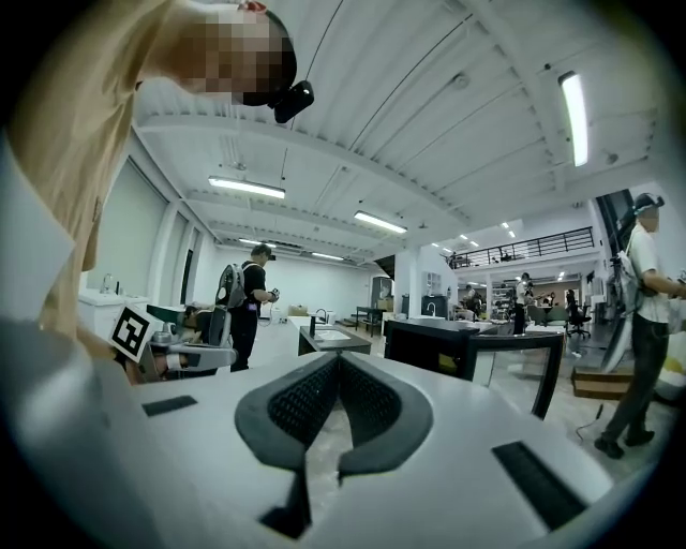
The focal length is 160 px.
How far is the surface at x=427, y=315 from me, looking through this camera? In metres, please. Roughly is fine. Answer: 3.8
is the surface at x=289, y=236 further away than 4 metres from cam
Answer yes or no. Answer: Yes
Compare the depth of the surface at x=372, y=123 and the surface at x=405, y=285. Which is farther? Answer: surface at x=405, y=285
